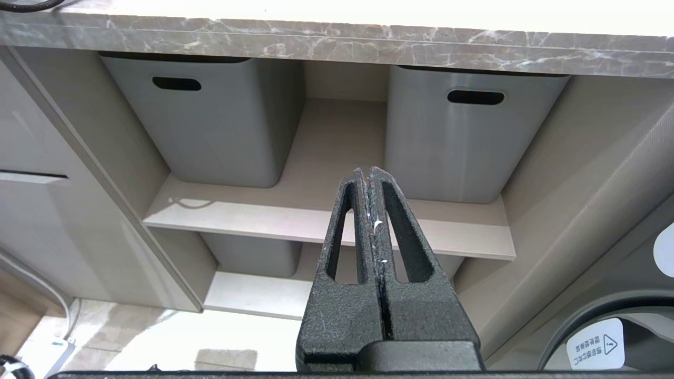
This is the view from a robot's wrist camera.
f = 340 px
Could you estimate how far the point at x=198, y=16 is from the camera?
29.9 cm

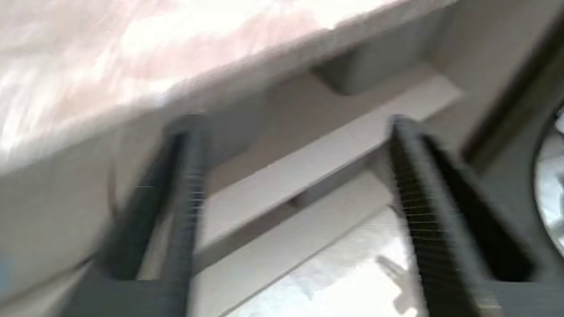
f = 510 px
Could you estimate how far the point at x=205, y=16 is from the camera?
40.2 cm

